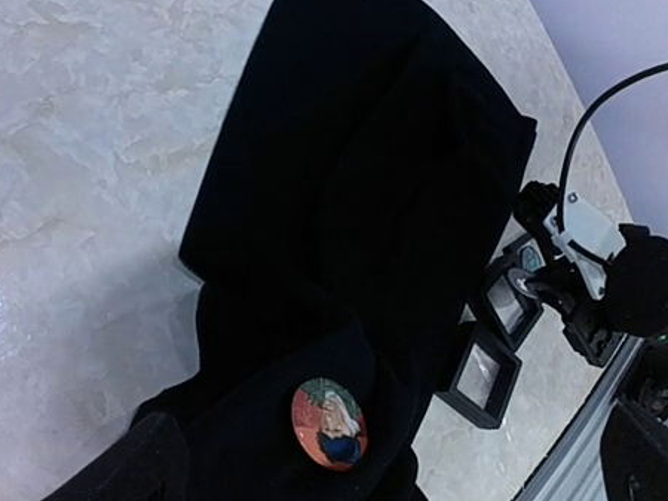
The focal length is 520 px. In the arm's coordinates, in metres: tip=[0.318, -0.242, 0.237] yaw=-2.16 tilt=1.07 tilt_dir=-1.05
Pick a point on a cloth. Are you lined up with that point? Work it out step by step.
Cloth: at (359, 191)
Going straight down, the gripper lands at: (133, 412)
Gap right in the image ≈ 0.138 m
Gap up in the image ≈ 0.172 m
Image right, in the arm's axes = (cos(yaw), sin(yaw)) = (cos(-2.16), sin(-2.16)) = (-0.556, -0.831)
Image up, in the arm's axes = (-sin(yaw), cos(yaw)) = (0.831, -0.556)
Move = gap right × image right + gap up × image up = 0.138 × (-0.556, -0.831) + 0.172 × (0.831, -0.556) = (0.066, -0.210) m
New position = tip + move = (0.318, -0.242) + (0.066, -0.210) = (0.384, -0.452) m
Distance to move = √(0.066² + (-0.210)²) = 0.220 m
Lined up (within 0.02 m)? 0.220 ≥ 0.02, so no
